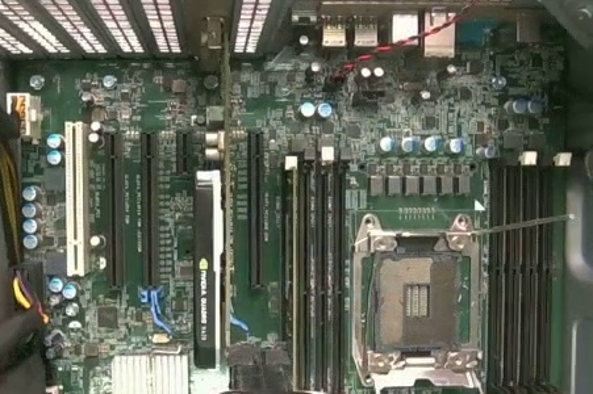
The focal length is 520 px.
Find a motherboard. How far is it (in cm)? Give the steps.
Position in the image: (301, 204)
Edge pixels: (26, 235), (561, 248)
Size in pixels = sqrt((561 - 26)^2 + (248 - 235)^2) = 535 px
True size: about 31.7 cm
Depth = focal length * true size / size in pixels = 520 * 31.7 / 535 = 30.8 cm
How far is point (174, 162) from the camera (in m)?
0.302
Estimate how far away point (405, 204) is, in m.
0.306
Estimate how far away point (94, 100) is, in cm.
29.8
